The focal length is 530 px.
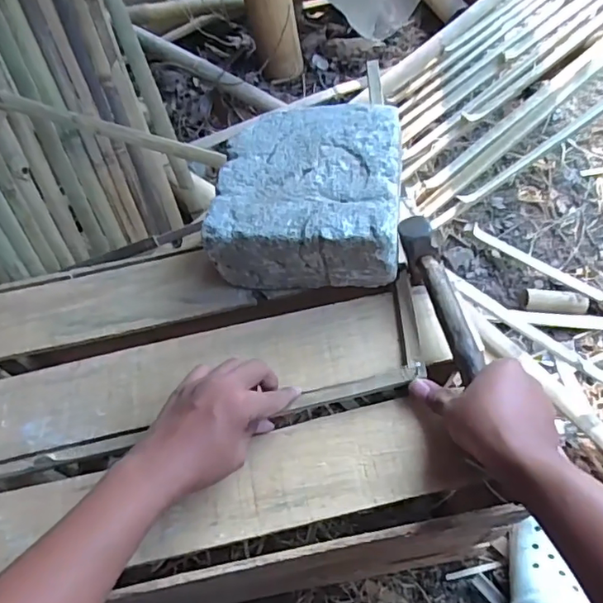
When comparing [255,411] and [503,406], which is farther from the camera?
[255,411]

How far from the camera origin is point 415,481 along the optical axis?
475 mm

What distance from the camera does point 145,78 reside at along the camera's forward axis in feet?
2.839

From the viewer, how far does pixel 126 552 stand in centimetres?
38.2

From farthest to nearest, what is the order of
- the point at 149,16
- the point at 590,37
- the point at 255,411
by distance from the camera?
the point at 149,16 → the point at 590,37 → the point at 255,411

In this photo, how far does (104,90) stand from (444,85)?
64.8cm

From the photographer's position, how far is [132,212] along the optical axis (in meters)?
0.951

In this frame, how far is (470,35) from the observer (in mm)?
1082

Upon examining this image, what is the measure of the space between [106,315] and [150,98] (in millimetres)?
453

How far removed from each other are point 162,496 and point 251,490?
0.362 ft

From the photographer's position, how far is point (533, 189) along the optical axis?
104.0cm

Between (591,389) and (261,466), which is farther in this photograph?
(591,389)

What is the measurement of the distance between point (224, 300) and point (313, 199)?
0.156 meters

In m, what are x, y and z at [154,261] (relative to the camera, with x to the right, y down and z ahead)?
(-0.177, -0.048, 0.642)

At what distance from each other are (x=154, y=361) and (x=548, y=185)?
844mm

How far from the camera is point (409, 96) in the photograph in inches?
45.01

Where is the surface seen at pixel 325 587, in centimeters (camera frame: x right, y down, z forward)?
(3.3, 39.3, 73.3)

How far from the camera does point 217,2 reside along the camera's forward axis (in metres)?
1.161

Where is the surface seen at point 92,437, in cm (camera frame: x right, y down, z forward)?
(-20.5, 13.3, 52.2)

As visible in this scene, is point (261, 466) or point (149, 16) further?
point (149, 16)

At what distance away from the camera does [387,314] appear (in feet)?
1.846

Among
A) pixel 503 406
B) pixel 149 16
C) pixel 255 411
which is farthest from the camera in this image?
pixel 149 16

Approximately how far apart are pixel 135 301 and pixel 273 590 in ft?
1.474
